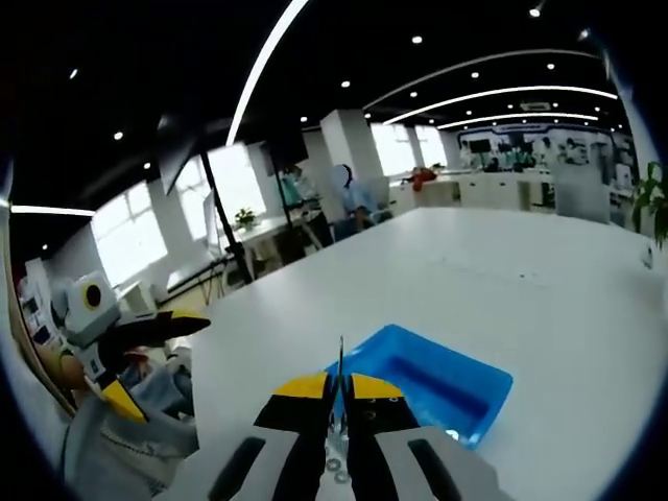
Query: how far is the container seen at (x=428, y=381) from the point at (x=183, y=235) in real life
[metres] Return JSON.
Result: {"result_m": 4.498}
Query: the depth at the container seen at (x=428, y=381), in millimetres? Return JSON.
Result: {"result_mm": 214}
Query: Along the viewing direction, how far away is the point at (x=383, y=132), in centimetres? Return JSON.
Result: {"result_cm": 471.6}
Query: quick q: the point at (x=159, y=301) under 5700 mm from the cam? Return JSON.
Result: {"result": true}
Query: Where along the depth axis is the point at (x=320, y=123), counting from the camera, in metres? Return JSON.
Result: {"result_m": 3.678}
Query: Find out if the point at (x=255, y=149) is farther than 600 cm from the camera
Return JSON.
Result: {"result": false}
